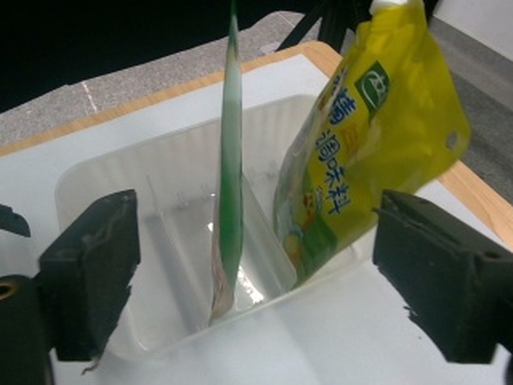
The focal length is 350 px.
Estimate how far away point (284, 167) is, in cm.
31.4
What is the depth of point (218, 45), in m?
1.57
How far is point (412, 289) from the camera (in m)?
0.08
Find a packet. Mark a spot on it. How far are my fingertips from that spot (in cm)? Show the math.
Where the fingertips would meet: at (254, 219), depth ≈ 11.2 cm
Packet: at (383, 135), depth ≈ 17.1 cm
Forward = object depth − fingertip depth = 17.1 − 11.2 = 5.9 cm
Right of the fingertips ≈ 6.9 cm
Down from the fingertips ≈ -3.7 cm
Total distance = √(forward² + right² + down²) = √(5.9² + 6.9² + (-3.7)²) = 9.8 cm
